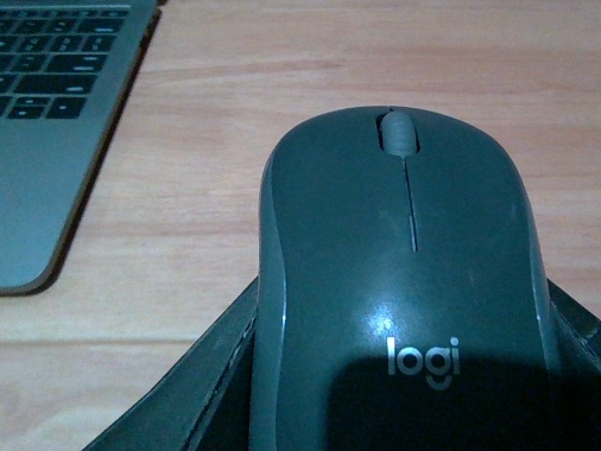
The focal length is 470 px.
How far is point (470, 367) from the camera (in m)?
0.070
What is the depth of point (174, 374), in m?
0.068
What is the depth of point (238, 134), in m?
0.237
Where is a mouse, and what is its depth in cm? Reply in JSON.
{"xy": [405, 347], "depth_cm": 7.1}
